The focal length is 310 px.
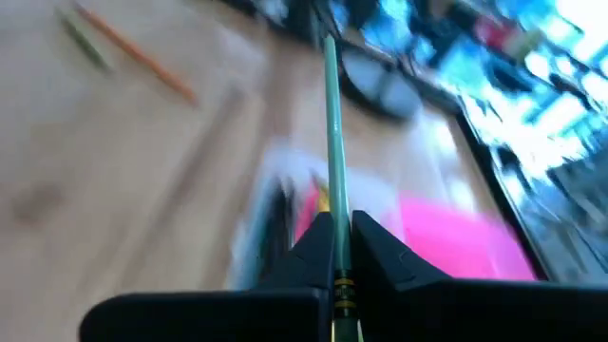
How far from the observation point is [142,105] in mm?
290

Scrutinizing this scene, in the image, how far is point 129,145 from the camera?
25.3cm

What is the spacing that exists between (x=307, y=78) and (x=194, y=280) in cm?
34.7

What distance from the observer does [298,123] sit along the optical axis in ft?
1.242

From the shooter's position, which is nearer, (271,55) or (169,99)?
(169,99)

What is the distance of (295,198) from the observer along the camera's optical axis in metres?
0.292

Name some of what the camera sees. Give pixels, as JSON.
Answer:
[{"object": "green pencil", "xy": [332, 205]}]

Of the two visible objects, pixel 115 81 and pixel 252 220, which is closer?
pixel 252 220

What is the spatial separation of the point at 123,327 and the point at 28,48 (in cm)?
35.6

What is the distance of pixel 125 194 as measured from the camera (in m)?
0.225

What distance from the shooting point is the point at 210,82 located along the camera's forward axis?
35.8cm

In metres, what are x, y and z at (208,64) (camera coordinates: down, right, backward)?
(-0.135, -0.123, -0.382)

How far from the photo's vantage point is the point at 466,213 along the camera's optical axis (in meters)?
0.400

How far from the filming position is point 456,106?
614 millimetres

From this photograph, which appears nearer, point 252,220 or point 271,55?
point 252,220

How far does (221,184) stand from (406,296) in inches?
9.19

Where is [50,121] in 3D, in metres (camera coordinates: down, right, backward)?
(-0.040, -0.200, -0.238)

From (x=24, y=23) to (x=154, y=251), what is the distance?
27.4cm
